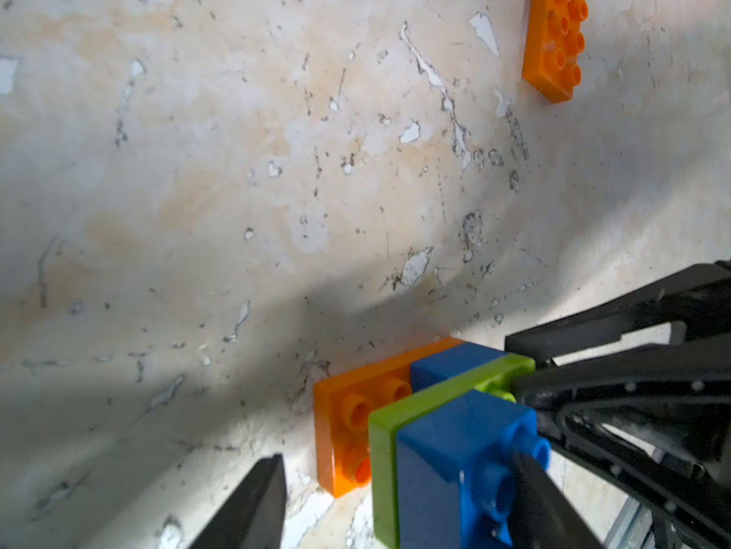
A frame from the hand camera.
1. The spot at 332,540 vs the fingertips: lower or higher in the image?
lower
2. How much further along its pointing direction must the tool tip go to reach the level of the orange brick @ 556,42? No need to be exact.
about 13 centimetres
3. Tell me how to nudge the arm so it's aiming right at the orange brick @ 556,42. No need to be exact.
right 7 centimetres, then up 8 centimetres
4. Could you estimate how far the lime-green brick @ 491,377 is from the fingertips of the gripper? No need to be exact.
about 4 centimetres
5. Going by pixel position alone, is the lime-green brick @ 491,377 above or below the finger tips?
above
